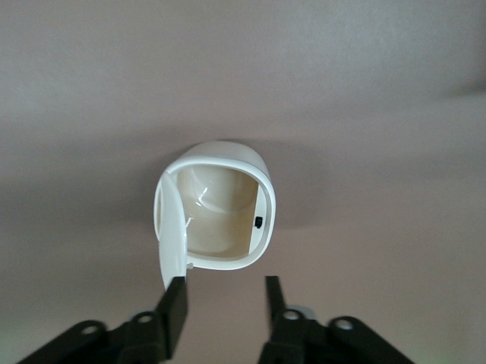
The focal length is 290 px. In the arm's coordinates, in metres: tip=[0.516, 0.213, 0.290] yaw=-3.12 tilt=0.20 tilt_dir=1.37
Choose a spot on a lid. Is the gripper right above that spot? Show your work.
Lid: pixel (169, 220)
Going straight down, the gripper lands at: (248, 155)
Error right in the image ≈ -0.079 m
Error up in the image ≈ -0.036 m
Image right, in the arm's axes = (cos(yaw), sin(yaw)) = (cos(-3.12), sin(-3.12)) = (-1.000, -0.022)
Image up, in the arm's axes = (-sin(yaw), cos(yaw)) = (0.022, -1.000)
Move = error right · image right + error up · image up = -0.079 · (-1.000, -0.022) + (-0.036) · (0.022, -1.000) = (0.078, 0.038) m
Target = tip + move = (0.516, 0.213) + (0.078, 0.038) = (0.594, 0.251) m
Distance to move = √(0.078² + 0.038²) = 0.087 m
Lined up (within 0.02 m)? 0.087 ≥ 0.02, so no
